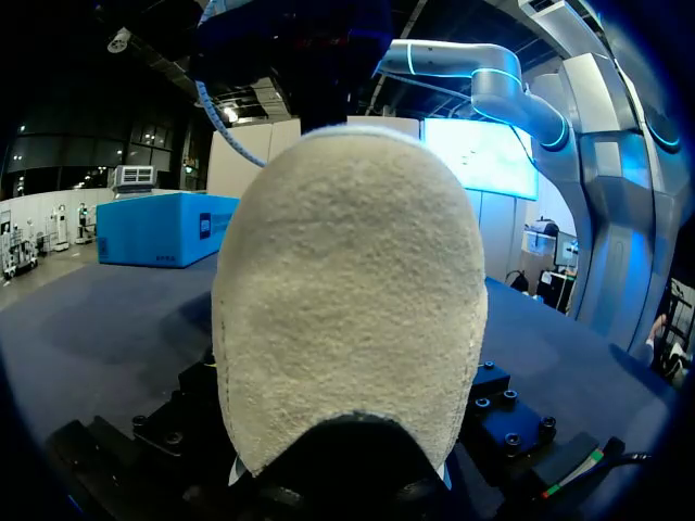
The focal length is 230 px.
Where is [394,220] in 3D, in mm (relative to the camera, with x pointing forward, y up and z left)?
(45, 9, -10)

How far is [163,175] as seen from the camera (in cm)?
407.4

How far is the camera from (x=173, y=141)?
4019mm

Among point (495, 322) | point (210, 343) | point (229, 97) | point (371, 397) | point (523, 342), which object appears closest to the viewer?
point (371, 397)

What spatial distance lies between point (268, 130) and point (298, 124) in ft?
1.167

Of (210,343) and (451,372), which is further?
(210,343)

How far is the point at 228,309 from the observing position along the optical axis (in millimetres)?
46

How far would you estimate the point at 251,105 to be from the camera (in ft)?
14.755

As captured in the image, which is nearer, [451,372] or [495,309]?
[451,372]

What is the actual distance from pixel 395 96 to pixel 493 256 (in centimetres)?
424.8

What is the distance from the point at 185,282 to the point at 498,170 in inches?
81.94

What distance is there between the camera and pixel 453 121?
1.570m

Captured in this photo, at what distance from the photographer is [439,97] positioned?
3.698 meters

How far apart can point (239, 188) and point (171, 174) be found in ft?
13.300

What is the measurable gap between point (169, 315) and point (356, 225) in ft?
0.809

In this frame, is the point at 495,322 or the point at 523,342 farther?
the point at 495,322

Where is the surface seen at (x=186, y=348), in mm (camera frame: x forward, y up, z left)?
(146, -68, 131)

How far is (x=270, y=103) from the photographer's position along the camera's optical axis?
14.332ft

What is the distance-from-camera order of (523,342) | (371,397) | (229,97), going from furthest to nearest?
1. (229,97)
2. (523,342)
3. (371,397)

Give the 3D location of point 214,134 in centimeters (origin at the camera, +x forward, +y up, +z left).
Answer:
(219.2, 165.6, 165.1)

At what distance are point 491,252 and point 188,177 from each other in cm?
644.8

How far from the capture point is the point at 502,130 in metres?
1.360

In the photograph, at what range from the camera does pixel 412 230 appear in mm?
45
